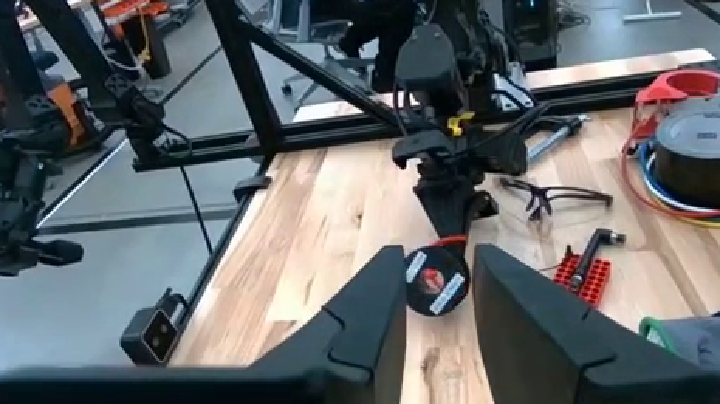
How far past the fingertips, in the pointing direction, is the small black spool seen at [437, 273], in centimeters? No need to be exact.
Still 34 cm.

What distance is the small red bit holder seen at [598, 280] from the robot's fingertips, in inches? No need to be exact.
roughly 17 in

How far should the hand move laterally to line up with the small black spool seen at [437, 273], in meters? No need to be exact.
My estimate is 0.04 m right.

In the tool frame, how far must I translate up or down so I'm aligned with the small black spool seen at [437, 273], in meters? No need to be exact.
It's 0.20 m down in the gripper's frame.

